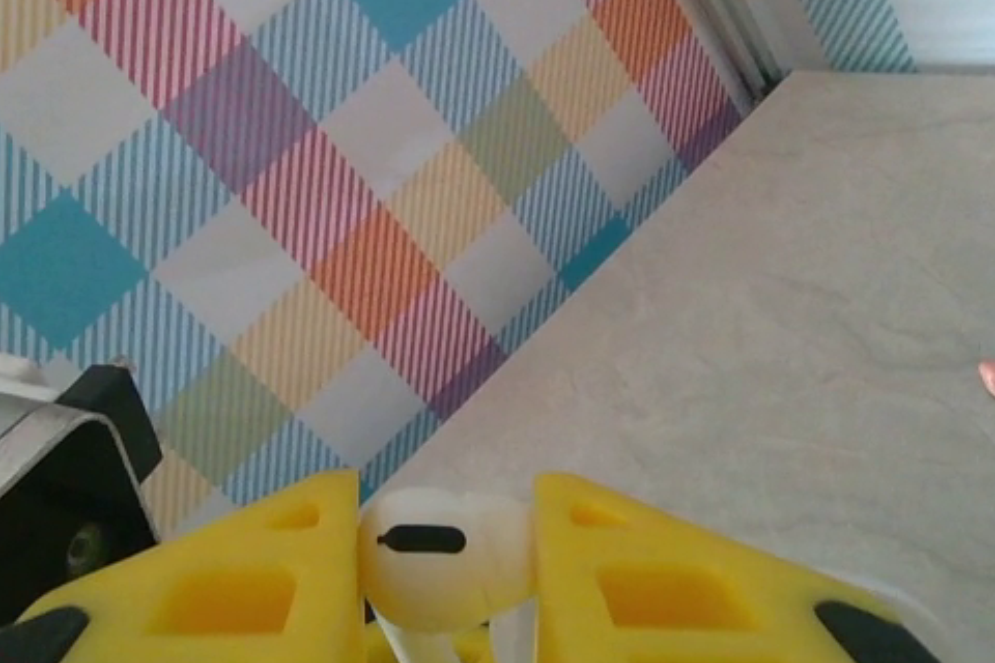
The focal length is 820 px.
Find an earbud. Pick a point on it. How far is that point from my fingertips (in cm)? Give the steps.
Where the fingertips would meet: pixel (447, 519), depth ≈ 9.3 cm
Earbud: pixel (446, 556), depth ≈ 8.1 cm
Forward = object depth − fingertip depth = 8.1 − 9.3 = -1.2 cm
Right of the fingertips ≈ 0.0 cm
Down from the fingertips ≈ -0.1 cm
Total distance = √(forward² + right² + down²) = √((-1.2)² + 0.0² + (-0.1)²) = 1.2 cm
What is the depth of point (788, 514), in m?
0.441
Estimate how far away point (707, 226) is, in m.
0.672
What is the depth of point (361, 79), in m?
0.668
